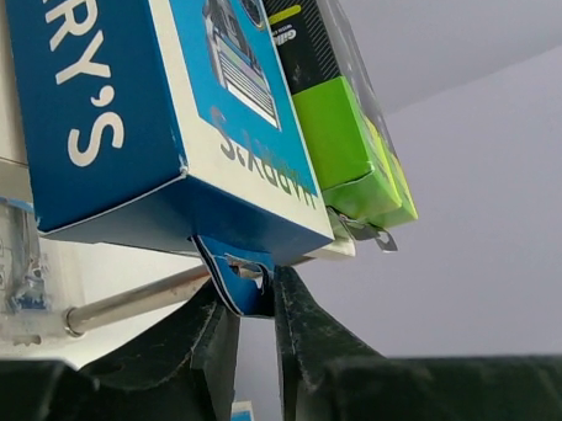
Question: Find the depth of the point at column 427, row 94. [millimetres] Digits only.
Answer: 817

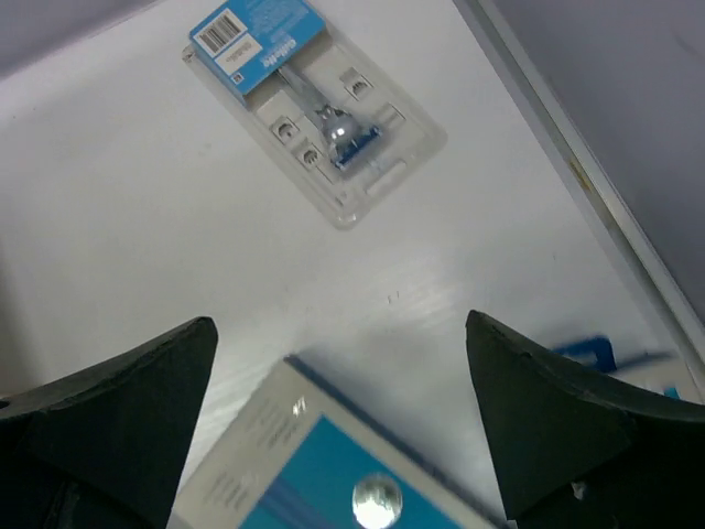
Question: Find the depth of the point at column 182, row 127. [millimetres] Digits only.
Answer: 331

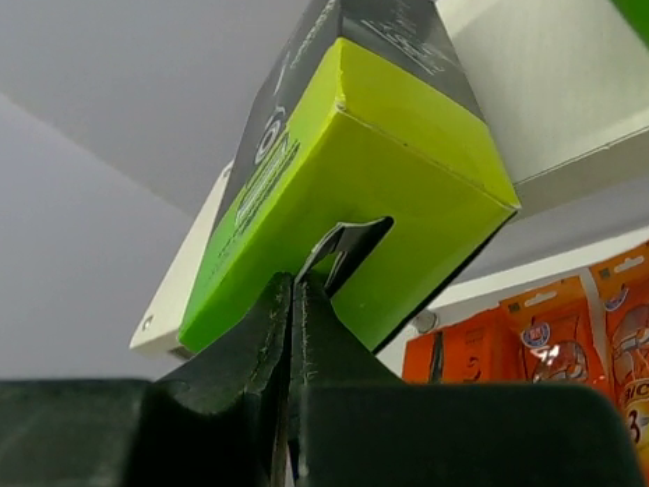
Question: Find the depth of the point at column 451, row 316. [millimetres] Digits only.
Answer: 604

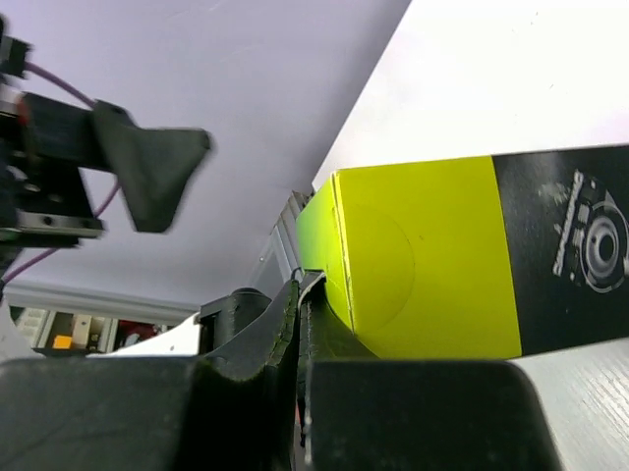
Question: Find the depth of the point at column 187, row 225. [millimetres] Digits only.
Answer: 649

